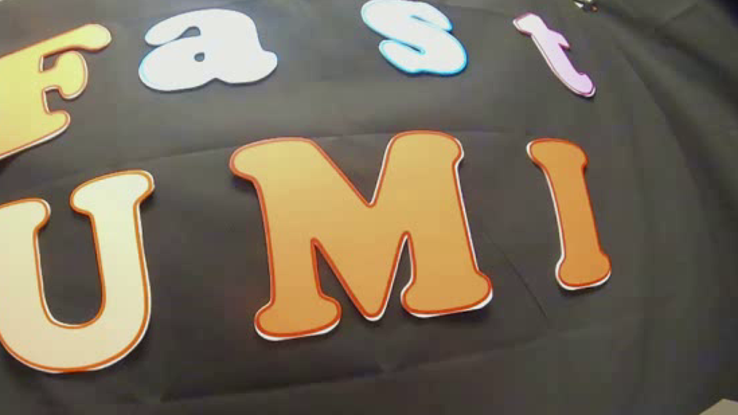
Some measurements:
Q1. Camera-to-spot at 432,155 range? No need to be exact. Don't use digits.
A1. Seventy-seven centimetres.

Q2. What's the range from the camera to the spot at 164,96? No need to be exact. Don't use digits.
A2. Seventy-one centimetres.

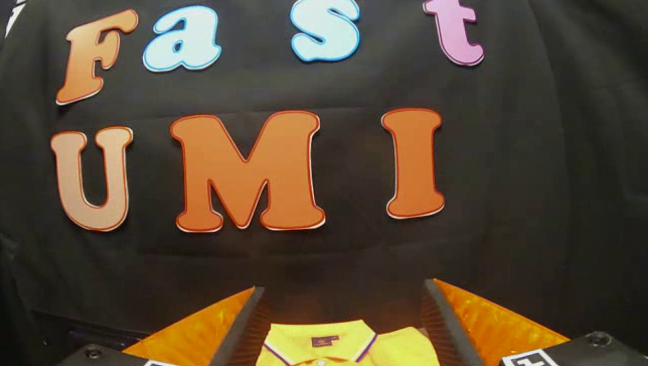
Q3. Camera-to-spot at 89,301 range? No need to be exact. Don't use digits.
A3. Eighty-one centimetres.

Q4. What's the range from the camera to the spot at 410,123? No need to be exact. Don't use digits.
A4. Eighty-eight centimetres.

